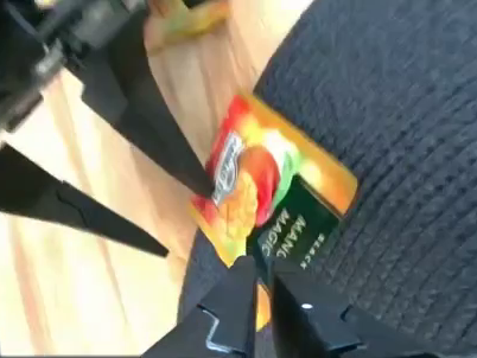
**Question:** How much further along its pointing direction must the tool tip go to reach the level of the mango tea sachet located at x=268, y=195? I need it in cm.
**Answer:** 5

